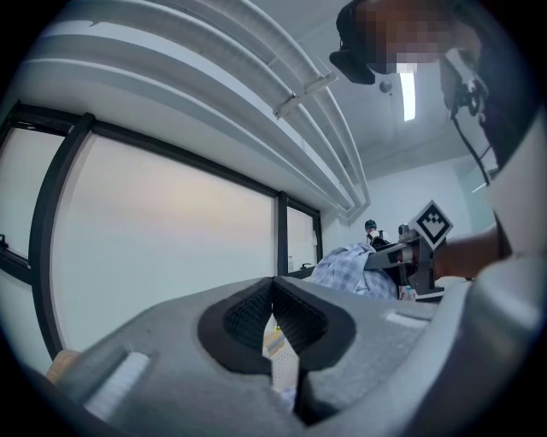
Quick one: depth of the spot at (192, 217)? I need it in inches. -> It's 29.3 inches away.
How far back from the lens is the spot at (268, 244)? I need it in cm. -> About 119.2 centimetres from the camera.
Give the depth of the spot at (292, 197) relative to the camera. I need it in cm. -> About 147.4 centimetres from the camera.
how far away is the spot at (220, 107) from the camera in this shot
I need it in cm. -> The spot at (220, 107) sits about 60.6 centimetres away.
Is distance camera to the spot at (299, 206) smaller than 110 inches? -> Yes.
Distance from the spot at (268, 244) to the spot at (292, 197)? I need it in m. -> Around 0.622 metres.
